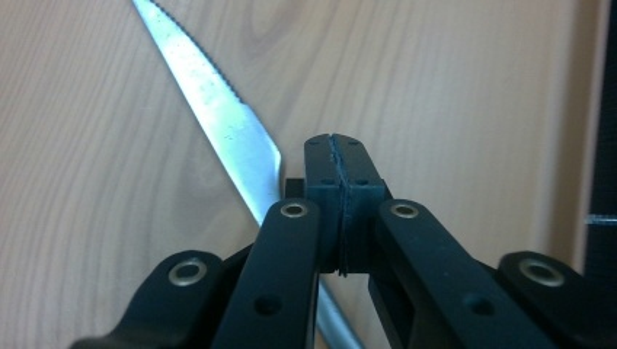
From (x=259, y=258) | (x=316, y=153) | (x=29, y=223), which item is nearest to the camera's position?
(x=259, y=258)

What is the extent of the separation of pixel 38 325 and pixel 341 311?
0.11m

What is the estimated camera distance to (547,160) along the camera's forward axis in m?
0.14

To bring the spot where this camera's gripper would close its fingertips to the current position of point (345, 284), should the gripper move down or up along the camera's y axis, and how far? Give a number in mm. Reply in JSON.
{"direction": "down", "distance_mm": 41}

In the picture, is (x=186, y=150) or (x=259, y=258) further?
(x=186, y=150)

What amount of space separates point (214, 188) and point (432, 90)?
10.2 centimetres

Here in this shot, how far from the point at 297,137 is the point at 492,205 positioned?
87 mm

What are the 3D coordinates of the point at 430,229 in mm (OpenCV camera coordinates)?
(27, 12, 69)

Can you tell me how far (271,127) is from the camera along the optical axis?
131 mm

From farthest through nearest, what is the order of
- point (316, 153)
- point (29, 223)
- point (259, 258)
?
point (29, 223)
point (316, 153)
point (259, 258)

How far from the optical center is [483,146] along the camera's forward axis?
0.14 metres

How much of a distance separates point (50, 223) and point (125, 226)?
0.093 ft

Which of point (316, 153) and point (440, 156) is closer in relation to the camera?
point (316, 153)

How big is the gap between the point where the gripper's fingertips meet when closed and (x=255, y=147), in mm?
38

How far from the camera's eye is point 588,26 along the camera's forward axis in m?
0.14

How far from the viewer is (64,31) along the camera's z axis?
0.430 feet

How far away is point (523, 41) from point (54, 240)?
0.21m

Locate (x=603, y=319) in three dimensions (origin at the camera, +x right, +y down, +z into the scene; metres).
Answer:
(0.047, 0.023, 0.050)

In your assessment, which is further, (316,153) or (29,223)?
(29,223)

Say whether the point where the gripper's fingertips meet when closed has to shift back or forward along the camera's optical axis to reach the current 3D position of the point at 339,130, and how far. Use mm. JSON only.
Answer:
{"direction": "forward", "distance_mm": 21}

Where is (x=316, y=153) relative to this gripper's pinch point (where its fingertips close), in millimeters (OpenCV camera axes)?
(-8, -8, -17)

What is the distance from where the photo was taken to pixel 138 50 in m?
0.13

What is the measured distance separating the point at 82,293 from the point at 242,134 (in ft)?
0.28

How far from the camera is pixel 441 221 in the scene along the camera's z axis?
0.428 feet

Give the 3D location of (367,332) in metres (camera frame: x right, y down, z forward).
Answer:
(0.023, 0.062, 0.123)

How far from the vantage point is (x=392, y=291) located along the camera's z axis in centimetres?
7.2

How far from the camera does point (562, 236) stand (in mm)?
129
